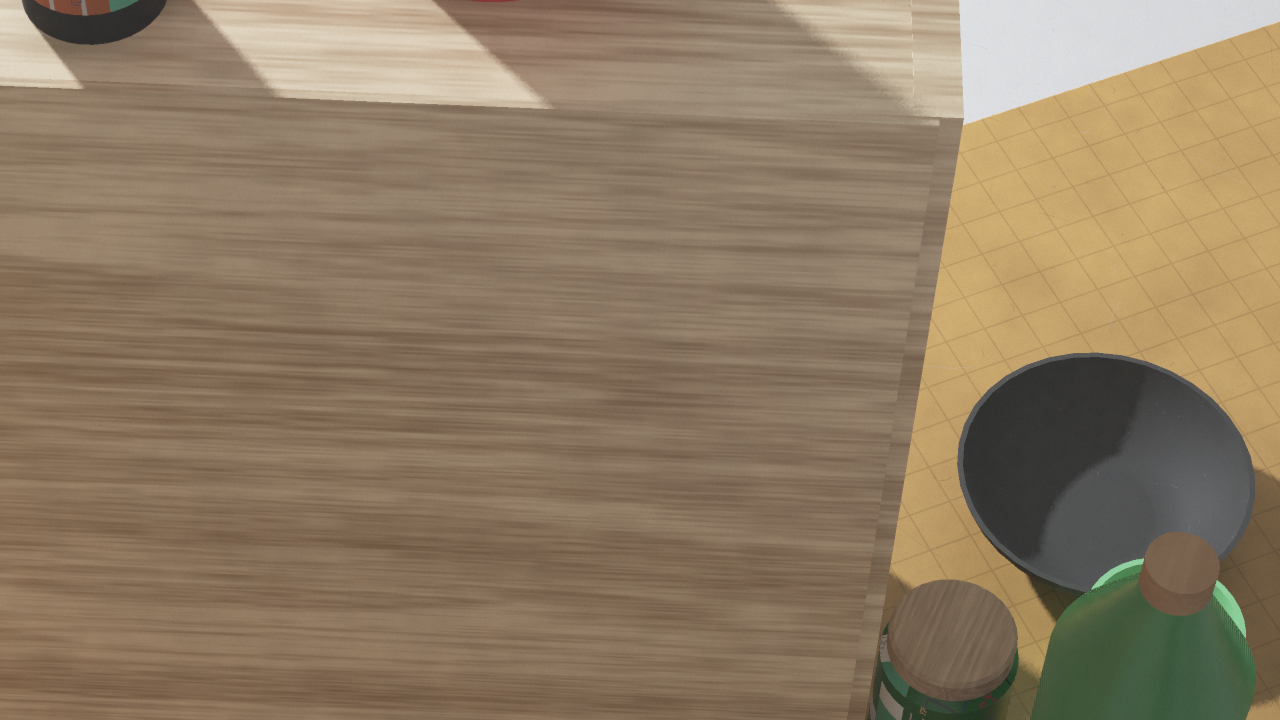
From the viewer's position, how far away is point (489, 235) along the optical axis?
3.731 feet

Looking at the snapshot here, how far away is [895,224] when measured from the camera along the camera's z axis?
1.12 metres

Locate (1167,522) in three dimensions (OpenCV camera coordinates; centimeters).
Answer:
(27.7, 8.5, 163.2)

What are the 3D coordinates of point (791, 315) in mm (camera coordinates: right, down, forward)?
(57, -17, 1169)

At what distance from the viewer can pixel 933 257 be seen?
3.755ft

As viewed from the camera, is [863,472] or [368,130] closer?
[368,130]

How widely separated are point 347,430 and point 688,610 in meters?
0.19

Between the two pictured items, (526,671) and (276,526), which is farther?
(526,671)

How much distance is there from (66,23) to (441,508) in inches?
11.33

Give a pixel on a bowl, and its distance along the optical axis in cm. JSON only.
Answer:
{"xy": [1100, 466], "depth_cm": 165.3}

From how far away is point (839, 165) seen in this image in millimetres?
1100

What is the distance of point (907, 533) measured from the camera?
5.343ft

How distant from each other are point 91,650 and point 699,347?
1.153 feet

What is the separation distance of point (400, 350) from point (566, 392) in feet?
0.22

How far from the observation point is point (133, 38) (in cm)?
109.6

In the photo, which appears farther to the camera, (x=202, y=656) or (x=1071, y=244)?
(x=1071, y=244)

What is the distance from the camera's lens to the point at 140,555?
1313 mm

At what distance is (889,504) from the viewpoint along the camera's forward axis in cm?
127.1
